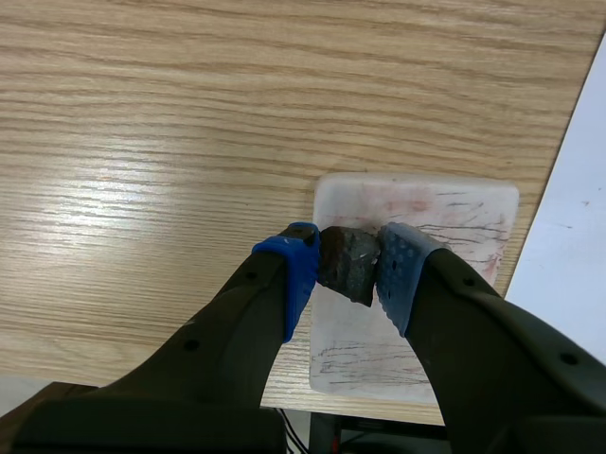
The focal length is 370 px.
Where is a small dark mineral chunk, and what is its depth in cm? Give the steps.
Pixel: (346, 265)
Endpoints: (319, 261), (374, 269)
Size in pixels = sqrt((374 - 319)^2 + (269 - 261)^2) = 56 px
Physical size: about 2.2 cm
Distance = focal length * physical size / size in pixels = 370 * 2.2 / 56 = 14.5 cm
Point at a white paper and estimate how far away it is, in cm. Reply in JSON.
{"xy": [578, 208], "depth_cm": 12.2}
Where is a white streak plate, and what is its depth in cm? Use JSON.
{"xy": [454, 213], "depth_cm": 11.5}
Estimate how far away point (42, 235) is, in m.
0.148
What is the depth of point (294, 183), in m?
0.127
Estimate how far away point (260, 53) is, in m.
0.108
